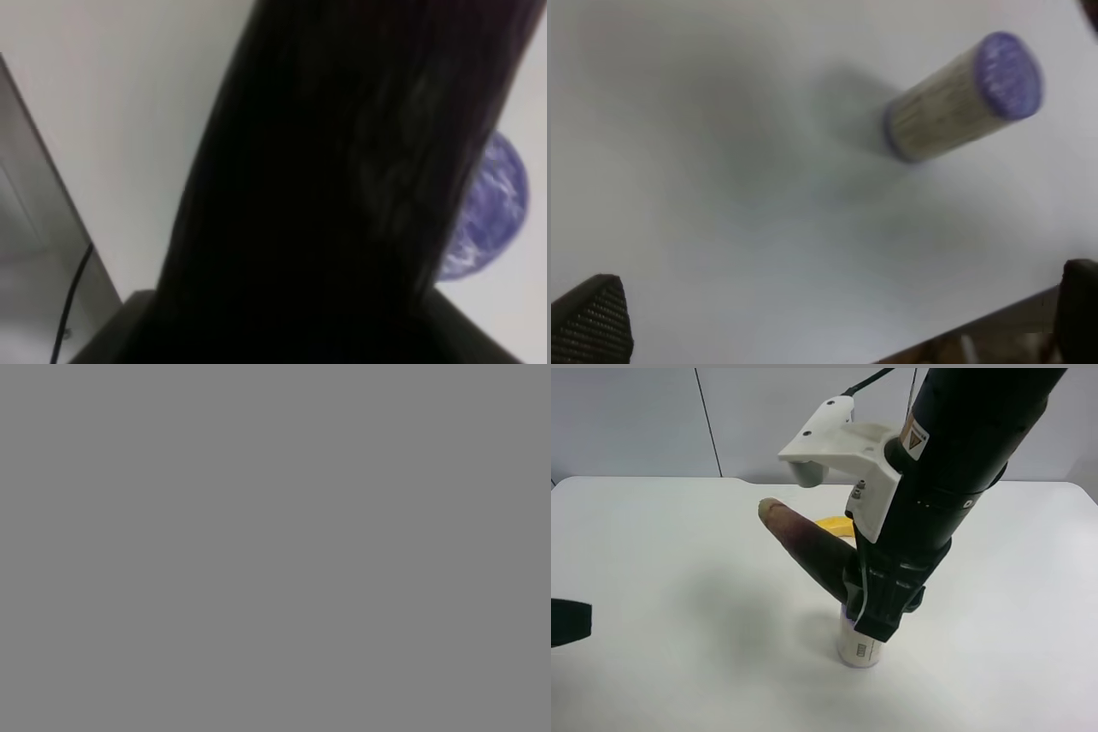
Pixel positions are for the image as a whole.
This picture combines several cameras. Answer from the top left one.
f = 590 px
From end to end, how long is the purple lid at column 492, row 202?
a. 16.8 cm b. 4.8 cm c. 9.0 cm
b
How far should the jaws open to grab the purple lid at column 492, row 202?
a. 3.8 cm b. 6.2 cm c. 2.3 cm
c
